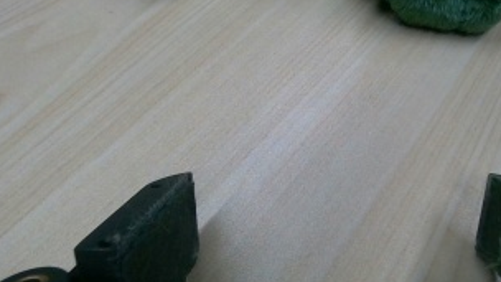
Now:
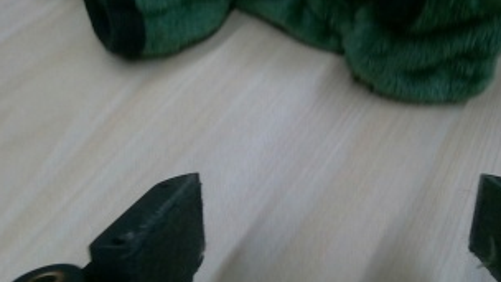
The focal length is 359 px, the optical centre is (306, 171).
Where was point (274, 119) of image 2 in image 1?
[293, 38]
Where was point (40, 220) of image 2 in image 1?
[61, 113]
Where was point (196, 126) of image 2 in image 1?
[216, 41]
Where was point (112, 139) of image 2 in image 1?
[135, 49]
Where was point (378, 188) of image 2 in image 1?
[394, 102]
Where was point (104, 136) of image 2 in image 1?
[128, 46]
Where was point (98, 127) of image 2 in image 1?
[122, 39]
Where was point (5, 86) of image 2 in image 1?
[41, 2]
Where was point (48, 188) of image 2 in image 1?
[72, 87]
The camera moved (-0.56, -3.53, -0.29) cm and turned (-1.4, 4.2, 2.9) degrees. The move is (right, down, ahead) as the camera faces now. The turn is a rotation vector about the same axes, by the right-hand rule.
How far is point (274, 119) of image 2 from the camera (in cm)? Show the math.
In image 1: (293, 38)
Lens distortion: small
Without the rotation = (293, 38) rotated by (1.4, -4.2, -2.9) degrees = (259, 29)
Shift in y = 29 − 119 = -90 px
Pixels from centre = 29 − 171 = -142 px
Depth = (focal length × move down − pixels from centre × move ahead) / shift = (359 × (-3.53) − (-142) × (-0.29)) / (-90) = (-1267.27 − 41.18) / (-90) = -1308.45 / (-90) = 14.5 cm
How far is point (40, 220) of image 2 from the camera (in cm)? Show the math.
In image 1: (61, 113)
Lens distortion: small
Without the rotation = (61, 113) rotated by (1.4, -4.2, -2.9) degrees = (16, 114)
Shift in y = 114 − 220 = -106 px
Pixels from centre = 114 − 171 = -57 px
Depth = (focal length × move down − pixels from centre × move ahead) / shift = (359 × (-3.53) − (-57) × (-0.29)) / (-106) = (-1267.27 − 16.53) / (-106) = -1283.8 / (-106) = 12.1 cm
